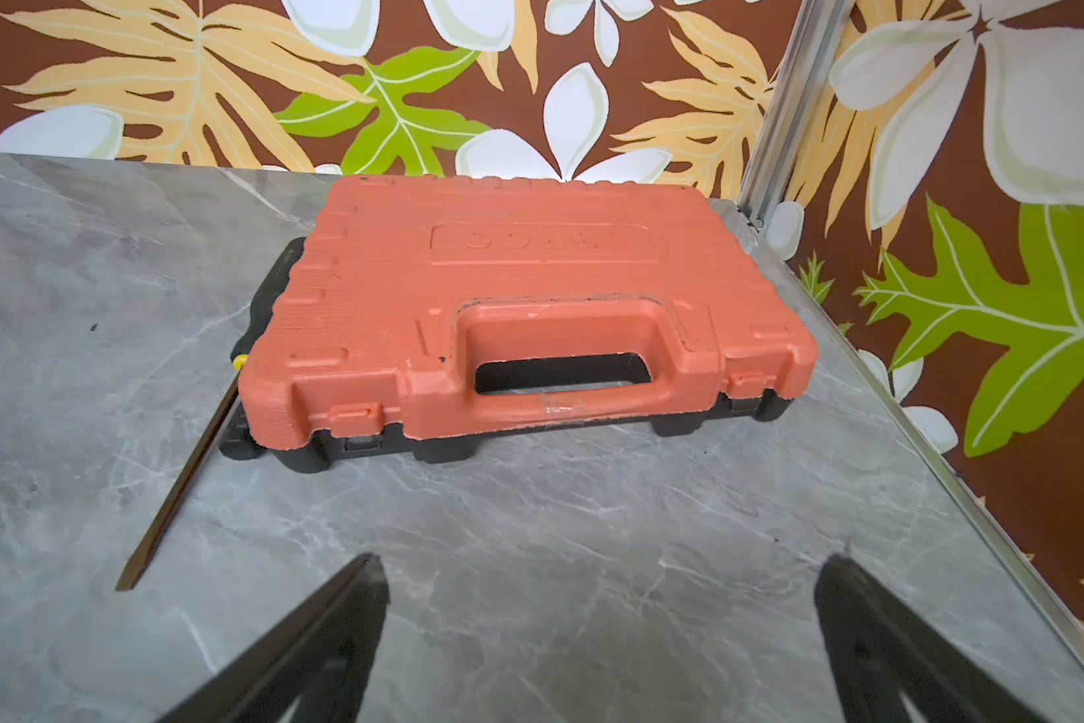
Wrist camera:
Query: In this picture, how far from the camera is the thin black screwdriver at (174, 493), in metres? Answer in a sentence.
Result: In camera coordinates, the thin black screwdriver at (174, 493) has a depth of 0.186 metres.
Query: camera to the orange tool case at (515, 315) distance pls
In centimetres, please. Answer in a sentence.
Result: Along the camera's viewing axis, the orange tool case at (515, 315) is 21.7 centimetres out.
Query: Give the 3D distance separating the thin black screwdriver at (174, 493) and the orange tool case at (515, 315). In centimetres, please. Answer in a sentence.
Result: A straight line from the thin black screwdriver at (174, 493) to the orange tool case at (515, 315) would be 15.8 centimetres long.
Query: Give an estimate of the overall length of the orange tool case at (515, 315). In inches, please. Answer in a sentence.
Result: Measured along its longest side, the orange tool case at (515, 315) is about 10.2 inches.
